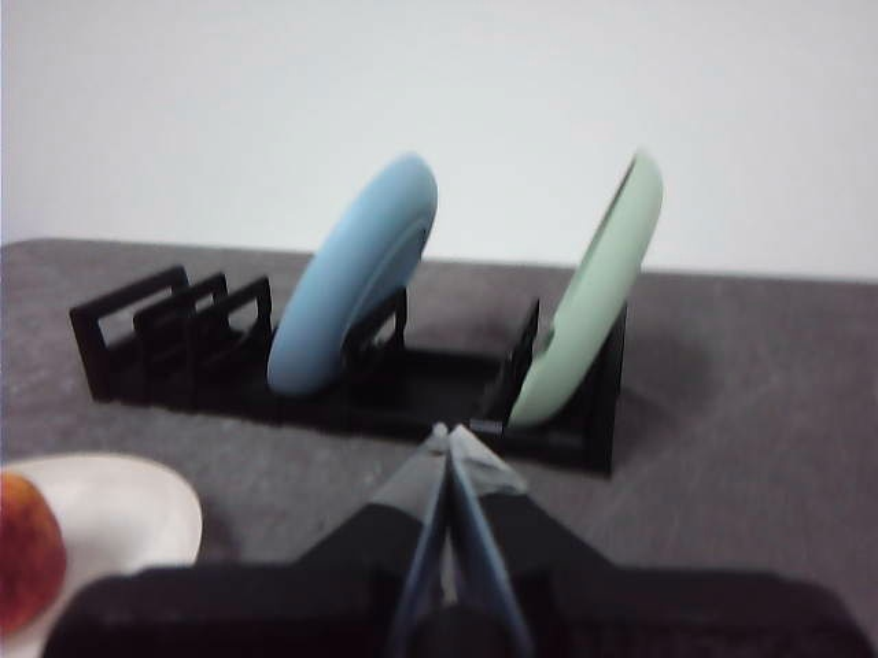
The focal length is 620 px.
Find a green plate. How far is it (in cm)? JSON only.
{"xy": [590, 294], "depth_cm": 33.5}
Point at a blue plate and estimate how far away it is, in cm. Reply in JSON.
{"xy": [350, 281], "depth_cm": 37.1}
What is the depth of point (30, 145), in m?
0.897
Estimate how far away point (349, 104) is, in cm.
76.4
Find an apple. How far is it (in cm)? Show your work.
Pixel: (28, 555)
Endpoints: (33, 483), (33, 620)
Size in pixels = 620 - 483 = 137 px
True size ≈ 6.2 cm
Distance = focal length × true size / size in pixels = 620 × 6.2 / 137 = 28.1 cm
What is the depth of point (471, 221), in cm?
78.3
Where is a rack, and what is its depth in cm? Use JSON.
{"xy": [345, 372], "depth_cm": 43.4}
